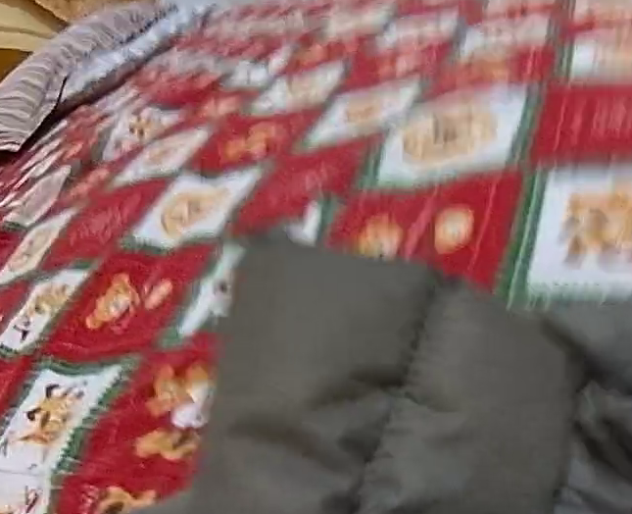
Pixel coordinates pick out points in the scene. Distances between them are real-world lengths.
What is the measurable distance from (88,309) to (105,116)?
62.1 centimetres

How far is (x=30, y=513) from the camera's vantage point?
239mm

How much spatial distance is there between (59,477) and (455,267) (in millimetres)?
201

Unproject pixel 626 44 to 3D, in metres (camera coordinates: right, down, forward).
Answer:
(0.208, -0.160, 0.367)

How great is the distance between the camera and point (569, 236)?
0.745 ft

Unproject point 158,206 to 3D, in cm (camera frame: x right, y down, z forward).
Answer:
(-11.9, -4.1, 44.7)

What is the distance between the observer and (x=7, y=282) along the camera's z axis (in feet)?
1.58

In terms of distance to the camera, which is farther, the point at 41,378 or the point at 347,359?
the point at 41,378

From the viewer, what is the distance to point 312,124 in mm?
467

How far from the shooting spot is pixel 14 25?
138.8 centimetres

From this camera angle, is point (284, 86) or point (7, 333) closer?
point (7, 333)

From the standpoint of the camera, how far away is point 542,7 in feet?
1.69

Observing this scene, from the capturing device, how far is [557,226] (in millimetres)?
236

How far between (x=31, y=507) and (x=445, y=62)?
1.369 feet

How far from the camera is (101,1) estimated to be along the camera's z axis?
1.60 m

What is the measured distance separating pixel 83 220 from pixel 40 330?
0.14 meters

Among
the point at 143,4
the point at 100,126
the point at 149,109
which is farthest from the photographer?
the point at 143,4

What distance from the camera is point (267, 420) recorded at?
0.11m

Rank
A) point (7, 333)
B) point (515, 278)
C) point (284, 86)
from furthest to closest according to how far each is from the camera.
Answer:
point (284, 86) → point (7, 333) → point (515, 278)

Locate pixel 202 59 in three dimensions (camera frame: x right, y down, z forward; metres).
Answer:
(-0.189, -0.323, 0.935)

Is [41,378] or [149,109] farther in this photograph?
[149,109]

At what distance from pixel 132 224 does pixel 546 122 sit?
296mm

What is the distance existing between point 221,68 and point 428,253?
1.968 ft
